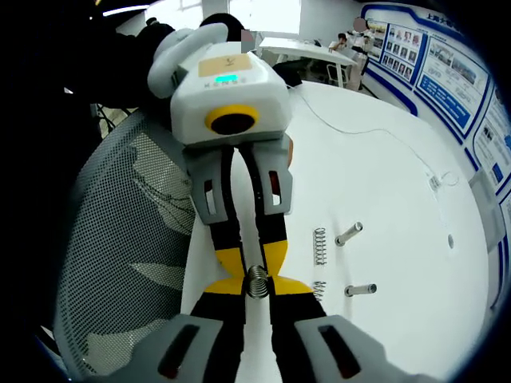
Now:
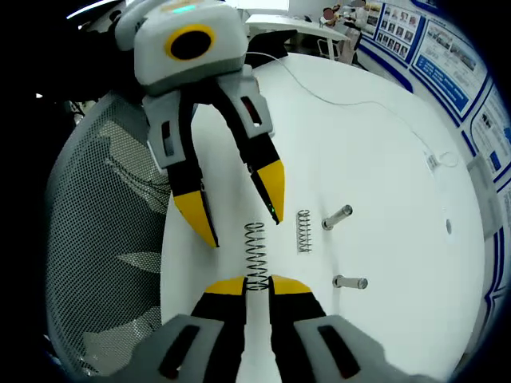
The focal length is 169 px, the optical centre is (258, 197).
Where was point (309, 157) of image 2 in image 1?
[324, 182]
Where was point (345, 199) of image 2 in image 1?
[355, 217]
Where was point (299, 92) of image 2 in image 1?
[314, 122]
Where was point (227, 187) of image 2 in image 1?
[253, 205]
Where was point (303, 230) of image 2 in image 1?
[319, 245]
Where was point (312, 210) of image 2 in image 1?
[327, 228]
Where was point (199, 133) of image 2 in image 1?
hidden
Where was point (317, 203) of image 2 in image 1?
[330, 222]
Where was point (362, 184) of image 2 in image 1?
[370, 206]
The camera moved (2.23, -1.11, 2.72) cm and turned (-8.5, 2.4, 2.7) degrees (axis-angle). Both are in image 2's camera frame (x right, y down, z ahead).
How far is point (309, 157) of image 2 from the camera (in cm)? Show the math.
Same point in image 1: (324, 182)
Lens distortion: small
Corrected for the turn = (324, 182) rotated by (8.5, -2.4, -2.7) degrees = (316, 154)
Parallax in x = 316 − 309 = 7 px, too small to triangulate
Depth ≈ 25.1 cm
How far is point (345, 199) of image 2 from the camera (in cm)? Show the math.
Same point in image 1: (355, 217)
Lens distortion: too large to triangulate
Depth ≈ 22.4 cm
